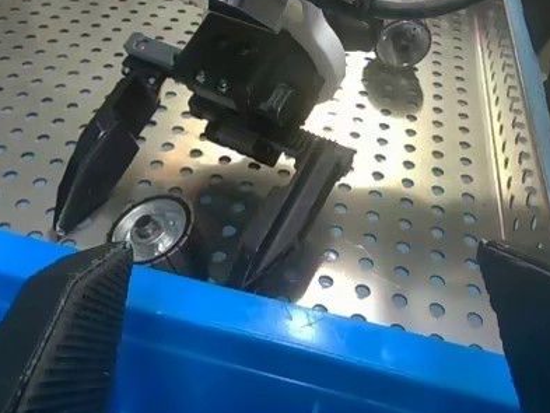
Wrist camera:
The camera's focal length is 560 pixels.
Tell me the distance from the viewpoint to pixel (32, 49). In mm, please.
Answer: I'd estimate 337 millimeters.
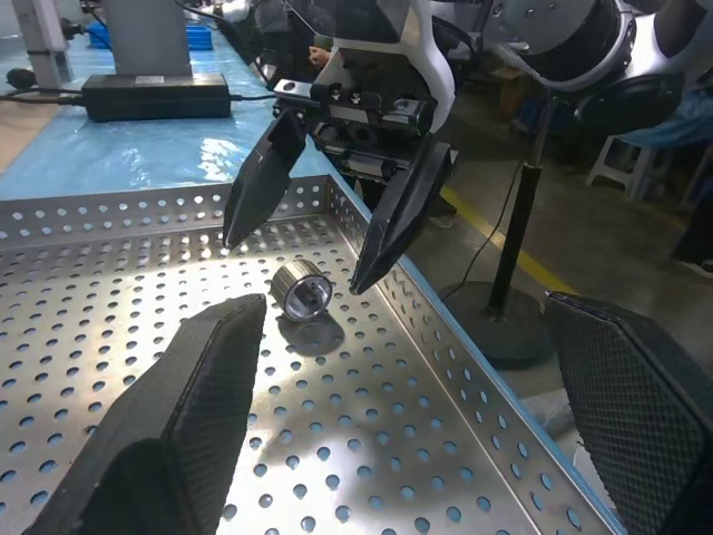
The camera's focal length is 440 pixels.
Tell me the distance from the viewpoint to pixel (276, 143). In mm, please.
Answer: I'd estimate 221 millimeters.
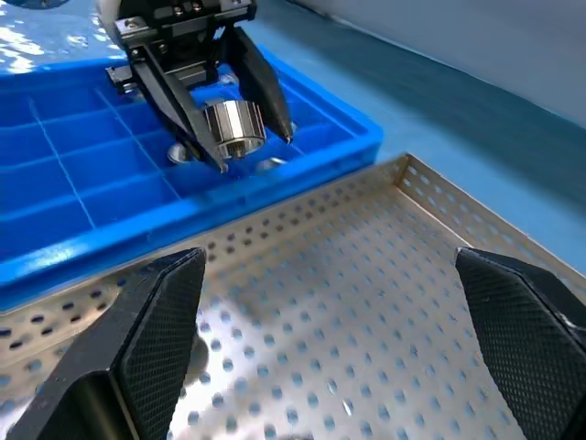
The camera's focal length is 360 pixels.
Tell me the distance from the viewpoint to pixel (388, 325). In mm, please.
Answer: I'd estimate 246 millimeters.
